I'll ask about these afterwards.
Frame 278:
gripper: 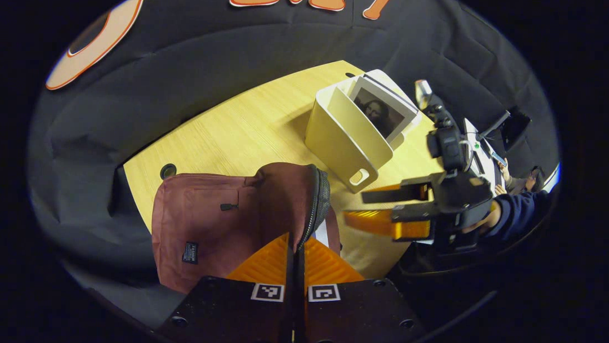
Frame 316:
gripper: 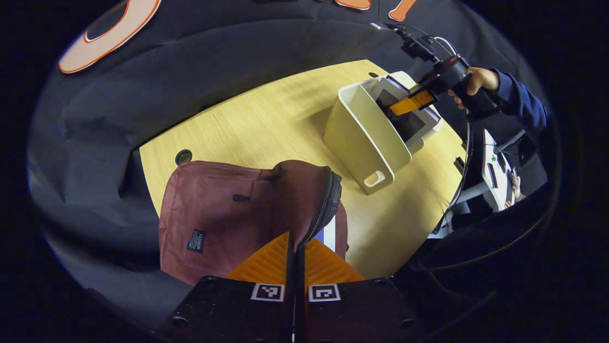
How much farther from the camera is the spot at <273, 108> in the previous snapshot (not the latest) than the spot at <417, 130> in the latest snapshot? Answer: 7.6 inches
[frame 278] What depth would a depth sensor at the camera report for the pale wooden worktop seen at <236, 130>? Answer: 18.7 inches
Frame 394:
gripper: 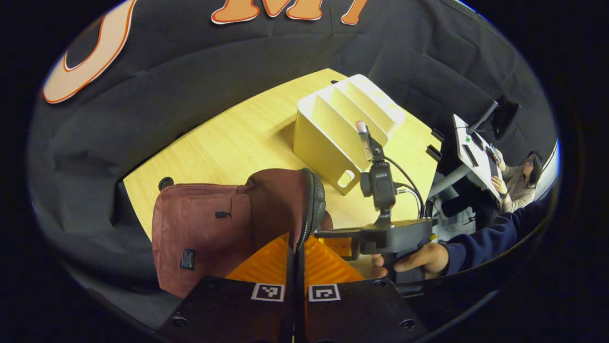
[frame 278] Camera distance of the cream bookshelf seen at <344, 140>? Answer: 14.2 inches
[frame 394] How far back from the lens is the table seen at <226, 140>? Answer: 19.9 inches
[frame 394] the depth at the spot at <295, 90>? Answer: 27.7 inches
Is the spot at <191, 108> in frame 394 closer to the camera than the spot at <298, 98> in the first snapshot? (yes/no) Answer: Yes
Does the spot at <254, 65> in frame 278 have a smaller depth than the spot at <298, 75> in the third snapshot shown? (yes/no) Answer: Yes
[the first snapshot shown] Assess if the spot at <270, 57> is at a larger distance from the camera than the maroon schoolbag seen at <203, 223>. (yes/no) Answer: Yes
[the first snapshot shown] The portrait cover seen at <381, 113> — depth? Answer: 15.2 inches
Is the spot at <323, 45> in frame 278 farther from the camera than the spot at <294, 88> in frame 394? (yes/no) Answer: No
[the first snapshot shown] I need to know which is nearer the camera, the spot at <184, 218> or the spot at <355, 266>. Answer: The spot at <184, 218>
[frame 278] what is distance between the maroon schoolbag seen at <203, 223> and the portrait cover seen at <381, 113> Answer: 18.9 inches
